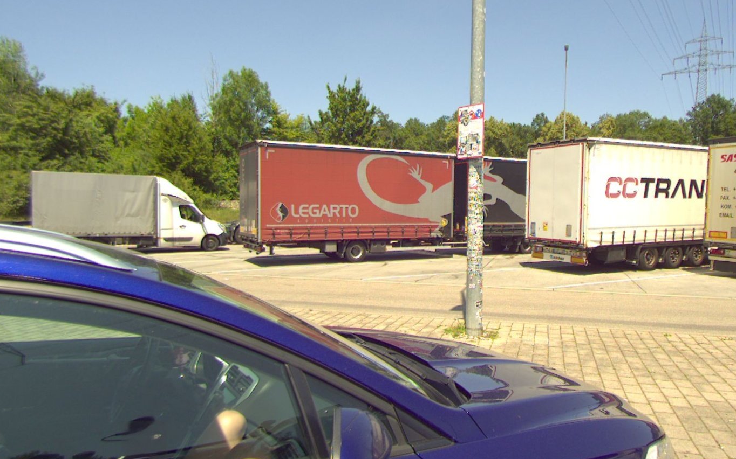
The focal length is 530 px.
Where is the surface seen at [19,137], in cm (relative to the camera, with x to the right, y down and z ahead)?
(-2354, -600, 3787)

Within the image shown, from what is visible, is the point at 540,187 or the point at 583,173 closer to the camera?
the point at 583,173

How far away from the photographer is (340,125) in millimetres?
44963

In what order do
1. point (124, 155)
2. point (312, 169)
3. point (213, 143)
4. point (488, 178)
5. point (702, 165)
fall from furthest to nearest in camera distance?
point (213, 143)
point (124, 155)
point (488, 178)
point (312, 169)
point (702, 165)

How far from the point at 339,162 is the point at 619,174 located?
30.4 ft

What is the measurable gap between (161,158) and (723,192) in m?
34.3

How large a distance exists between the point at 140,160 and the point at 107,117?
1091 centimetres

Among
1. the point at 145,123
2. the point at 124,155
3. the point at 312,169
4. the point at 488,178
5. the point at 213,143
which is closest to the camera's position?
the point at 312,169

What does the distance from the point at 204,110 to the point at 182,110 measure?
28.8ft

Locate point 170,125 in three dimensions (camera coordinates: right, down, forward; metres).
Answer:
(-13.60, -6.90, 37.83)

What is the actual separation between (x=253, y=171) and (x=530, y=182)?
9.11m

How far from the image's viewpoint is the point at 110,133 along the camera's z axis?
48920mm

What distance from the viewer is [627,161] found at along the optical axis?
53.2ft

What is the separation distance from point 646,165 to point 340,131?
3001 cm

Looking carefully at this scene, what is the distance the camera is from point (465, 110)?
21.1 feet

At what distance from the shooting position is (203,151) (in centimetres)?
3915

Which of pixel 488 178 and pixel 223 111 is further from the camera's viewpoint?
pixel 223 111

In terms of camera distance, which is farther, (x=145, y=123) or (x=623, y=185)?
(x=145, y=123)

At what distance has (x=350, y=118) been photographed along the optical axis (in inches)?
1716

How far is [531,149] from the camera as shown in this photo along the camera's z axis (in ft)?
56.5

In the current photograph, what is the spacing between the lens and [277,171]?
1788 cm

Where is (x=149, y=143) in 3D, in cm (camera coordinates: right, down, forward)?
(-1505, -579, 3808)

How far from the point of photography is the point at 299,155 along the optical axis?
18163 mm
